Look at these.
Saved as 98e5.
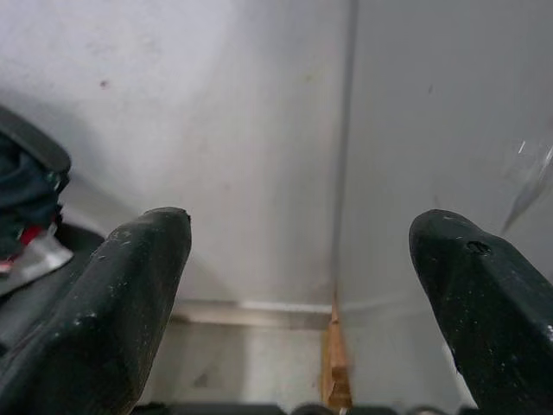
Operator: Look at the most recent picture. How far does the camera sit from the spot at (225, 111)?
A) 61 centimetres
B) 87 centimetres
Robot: A
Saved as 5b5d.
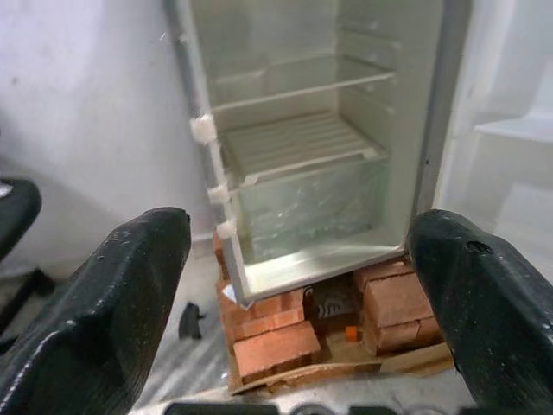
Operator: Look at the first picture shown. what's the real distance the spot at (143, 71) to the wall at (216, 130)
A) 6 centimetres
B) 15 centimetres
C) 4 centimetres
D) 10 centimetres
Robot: B
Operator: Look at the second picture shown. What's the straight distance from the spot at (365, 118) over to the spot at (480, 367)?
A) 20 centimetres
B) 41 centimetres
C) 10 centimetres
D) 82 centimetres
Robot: D
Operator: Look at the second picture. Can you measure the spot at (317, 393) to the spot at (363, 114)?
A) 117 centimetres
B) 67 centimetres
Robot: B
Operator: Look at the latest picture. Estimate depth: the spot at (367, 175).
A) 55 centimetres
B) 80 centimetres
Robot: B
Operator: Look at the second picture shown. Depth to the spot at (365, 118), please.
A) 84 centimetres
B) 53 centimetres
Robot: A
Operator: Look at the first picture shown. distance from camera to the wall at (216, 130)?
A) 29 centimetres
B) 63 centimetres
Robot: B
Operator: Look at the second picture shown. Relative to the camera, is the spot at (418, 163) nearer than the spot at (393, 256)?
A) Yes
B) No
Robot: A
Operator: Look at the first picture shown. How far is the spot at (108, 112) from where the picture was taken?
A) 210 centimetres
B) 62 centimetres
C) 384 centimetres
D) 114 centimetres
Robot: B
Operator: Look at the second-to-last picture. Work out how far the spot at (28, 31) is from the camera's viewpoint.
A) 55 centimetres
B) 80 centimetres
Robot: A
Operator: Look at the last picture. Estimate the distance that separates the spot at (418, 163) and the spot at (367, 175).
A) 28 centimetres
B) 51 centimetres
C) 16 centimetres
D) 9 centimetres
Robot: C
